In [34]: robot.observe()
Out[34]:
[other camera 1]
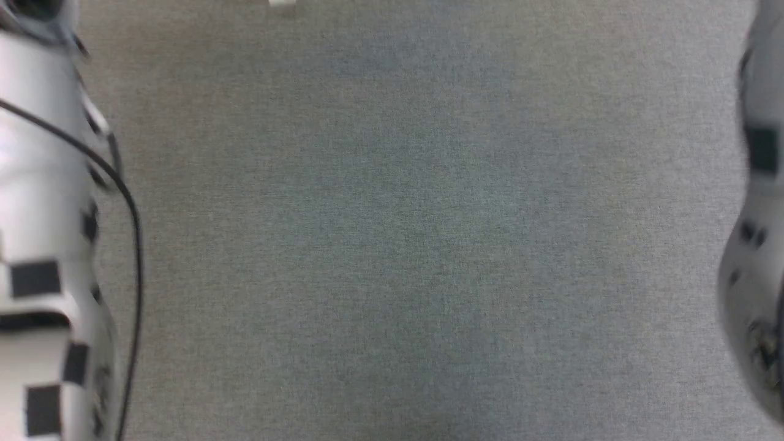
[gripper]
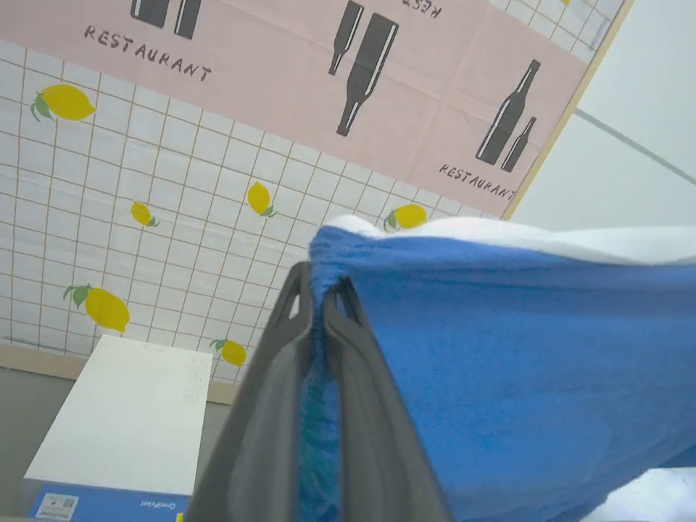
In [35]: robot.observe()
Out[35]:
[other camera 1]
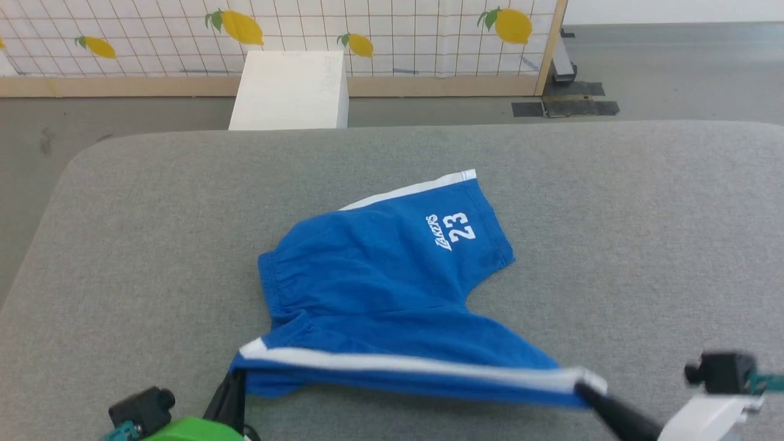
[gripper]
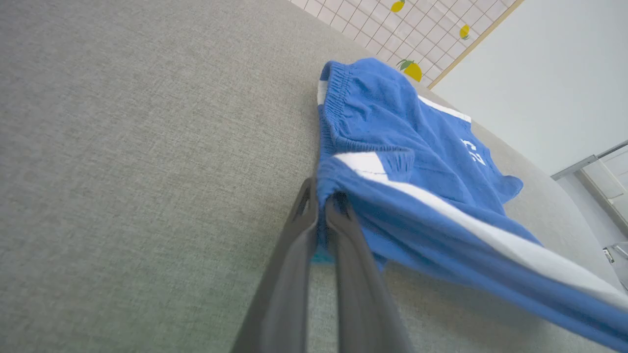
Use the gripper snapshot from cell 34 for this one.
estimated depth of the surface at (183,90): 19.0 inches
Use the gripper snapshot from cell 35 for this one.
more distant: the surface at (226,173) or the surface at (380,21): the surface at (380,21)
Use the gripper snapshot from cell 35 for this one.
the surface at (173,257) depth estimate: 4.5 inches
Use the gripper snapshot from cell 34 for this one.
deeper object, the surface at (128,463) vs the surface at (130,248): the surface at (130,248)
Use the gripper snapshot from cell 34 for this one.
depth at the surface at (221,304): 26.1 inches
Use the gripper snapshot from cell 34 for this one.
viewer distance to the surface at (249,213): 23.4 inches
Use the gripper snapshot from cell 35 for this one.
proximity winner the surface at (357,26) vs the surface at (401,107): the surface at (401,107)
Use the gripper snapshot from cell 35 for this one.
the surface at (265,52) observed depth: 8.9 inches
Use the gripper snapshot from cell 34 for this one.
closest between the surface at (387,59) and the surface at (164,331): the surface at (387,59)
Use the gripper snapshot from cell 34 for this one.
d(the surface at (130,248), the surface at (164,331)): 7.4 inches
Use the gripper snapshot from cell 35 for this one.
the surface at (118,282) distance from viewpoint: 4.0 inches
